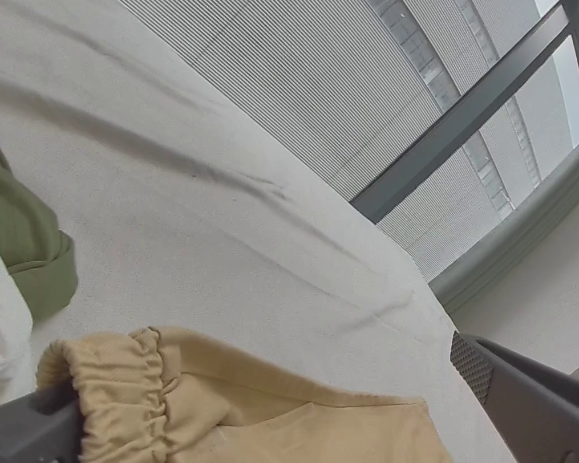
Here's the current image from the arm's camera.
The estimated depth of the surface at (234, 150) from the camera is 21.2in.
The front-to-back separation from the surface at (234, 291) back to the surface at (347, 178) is 39.1in.
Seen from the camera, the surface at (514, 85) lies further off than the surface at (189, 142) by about 23.1in.
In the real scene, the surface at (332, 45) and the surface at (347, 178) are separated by 22.2in, point to point.
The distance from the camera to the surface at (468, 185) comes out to 51.5in.
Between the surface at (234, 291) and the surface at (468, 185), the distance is 56.2in.
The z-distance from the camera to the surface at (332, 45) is 36.2in.
